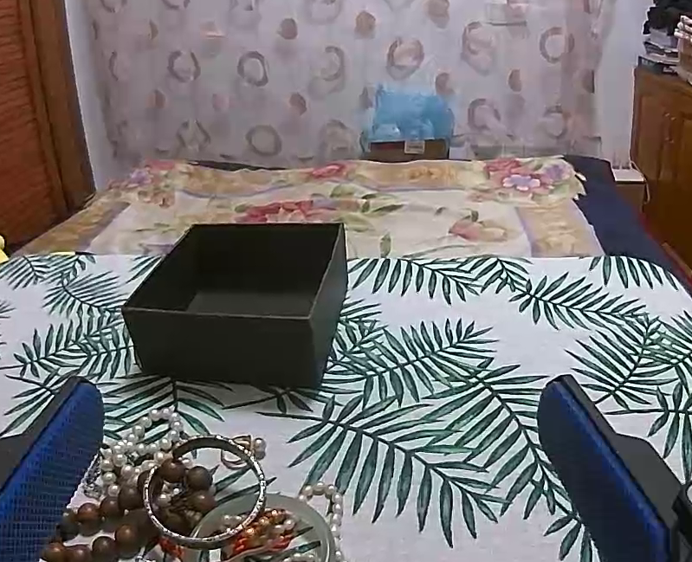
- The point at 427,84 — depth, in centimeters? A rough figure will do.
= 209
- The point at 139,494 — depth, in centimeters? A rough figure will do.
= 25
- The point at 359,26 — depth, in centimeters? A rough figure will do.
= 199
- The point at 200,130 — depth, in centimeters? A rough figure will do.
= 225
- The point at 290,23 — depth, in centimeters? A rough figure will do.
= 200
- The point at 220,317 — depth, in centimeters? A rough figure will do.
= 31
